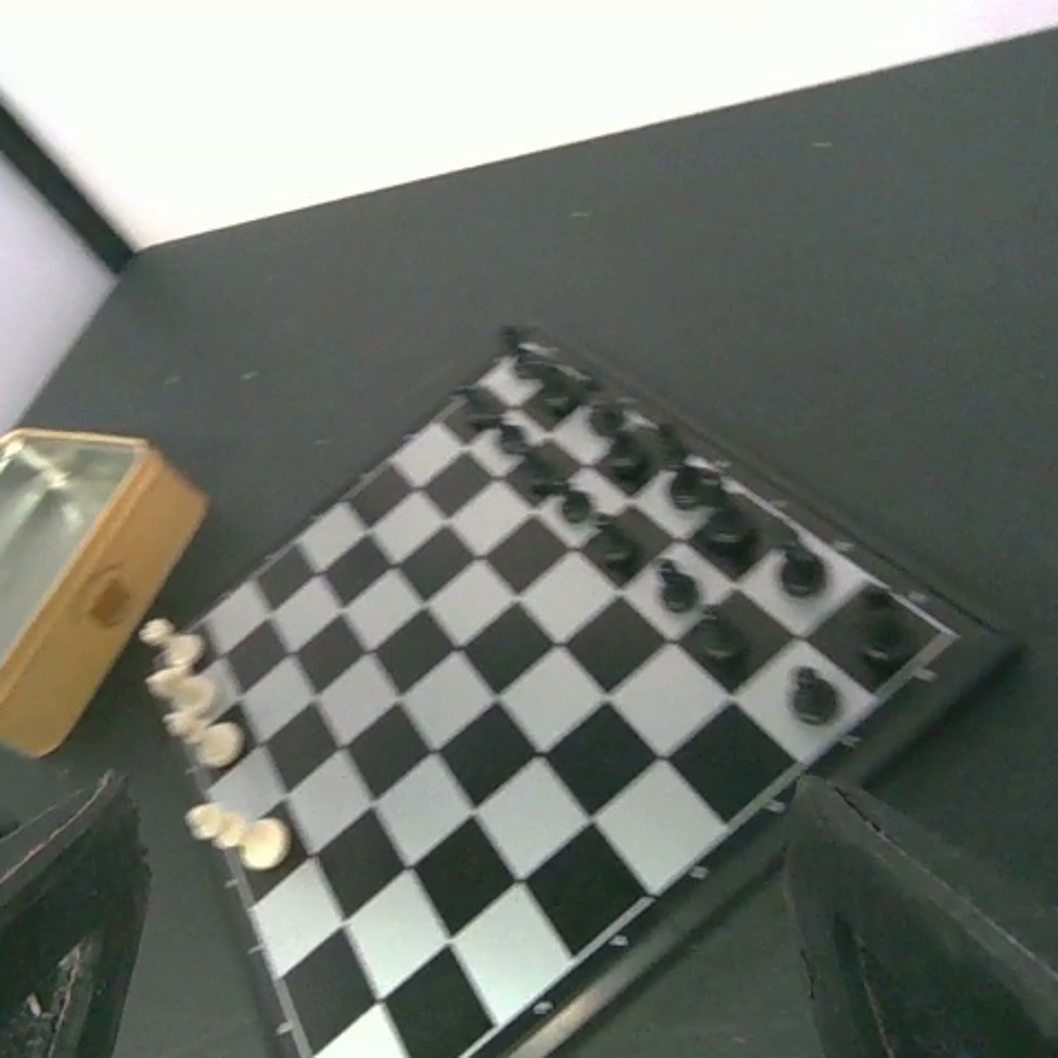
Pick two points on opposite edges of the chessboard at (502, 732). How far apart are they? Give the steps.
Actual size: about 27.4 cm
Endpoints: (253, 966), (774, 477)
Apparent size = sqrt((774 - 253)^2 + (966 - 477)^2) = 715 px
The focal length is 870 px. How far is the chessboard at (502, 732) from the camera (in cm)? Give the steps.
Depth = focal length * actual size / apparent size = 870 * 27.4 / 715 = 33.3 cm
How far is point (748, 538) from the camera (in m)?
0.324
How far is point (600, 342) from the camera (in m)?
0.452
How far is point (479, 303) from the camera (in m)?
0.524
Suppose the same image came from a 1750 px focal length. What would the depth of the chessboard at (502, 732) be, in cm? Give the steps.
Depth = focal length * actual size / apparent size = 1750 * 27.4 / 715 = 67.1 cm
